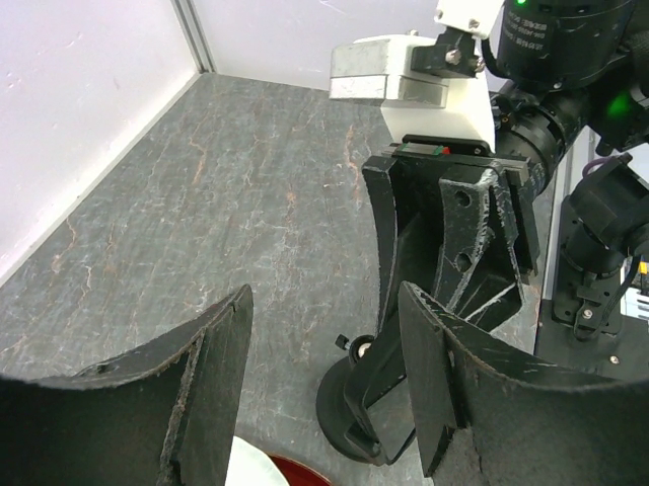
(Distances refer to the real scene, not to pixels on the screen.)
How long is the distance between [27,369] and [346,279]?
1.357 ft

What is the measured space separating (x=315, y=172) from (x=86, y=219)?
1.225 ft

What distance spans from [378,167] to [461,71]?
62 millimetres

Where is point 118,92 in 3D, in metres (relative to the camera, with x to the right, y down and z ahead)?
(-0.381, -0.273, 0.707)

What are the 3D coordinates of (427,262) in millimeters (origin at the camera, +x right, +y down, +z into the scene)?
(55, 10, 224)

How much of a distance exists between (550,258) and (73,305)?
2.094 feet

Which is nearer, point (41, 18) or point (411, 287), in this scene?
point (411, 287)

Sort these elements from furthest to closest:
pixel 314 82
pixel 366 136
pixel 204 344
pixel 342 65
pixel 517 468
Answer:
pixel 314 82, pixel 366 136, pixel 342 65, pixel 204 344, pixel 517 468

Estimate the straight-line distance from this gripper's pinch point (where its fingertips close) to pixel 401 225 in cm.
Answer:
8.1

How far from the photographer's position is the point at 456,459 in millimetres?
84

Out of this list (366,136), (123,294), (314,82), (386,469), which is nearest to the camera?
(386,469)

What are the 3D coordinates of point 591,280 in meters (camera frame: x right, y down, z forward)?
(0.312, 0.044, 0.471)

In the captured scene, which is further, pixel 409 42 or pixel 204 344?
pixel 409 42

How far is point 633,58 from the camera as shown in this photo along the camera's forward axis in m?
0.208

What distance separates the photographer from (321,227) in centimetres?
57.5

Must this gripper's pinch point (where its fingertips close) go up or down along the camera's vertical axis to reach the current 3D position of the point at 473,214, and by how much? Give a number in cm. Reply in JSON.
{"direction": "up", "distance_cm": 3.2}

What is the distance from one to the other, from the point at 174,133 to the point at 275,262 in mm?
365

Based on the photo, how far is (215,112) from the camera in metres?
0.756

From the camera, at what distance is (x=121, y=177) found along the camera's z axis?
0.677 m

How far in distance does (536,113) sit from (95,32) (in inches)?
27.93

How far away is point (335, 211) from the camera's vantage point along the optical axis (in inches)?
23.21

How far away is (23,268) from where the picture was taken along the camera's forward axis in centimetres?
58.2

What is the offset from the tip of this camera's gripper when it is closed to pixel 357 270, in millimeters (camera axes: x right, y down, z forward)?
(37, 17, 378)

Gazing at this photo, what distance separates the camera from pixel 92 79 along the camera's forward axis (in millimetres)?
657

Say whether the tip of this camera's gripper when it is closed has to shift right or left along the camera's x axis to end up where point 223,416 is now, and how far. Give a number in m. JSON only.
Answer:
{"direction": "left", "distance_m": 0.028}

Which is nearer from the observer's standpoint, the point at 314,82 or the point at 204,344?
the point at 204,344

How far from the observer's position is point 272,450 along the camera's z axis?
0.413 meters
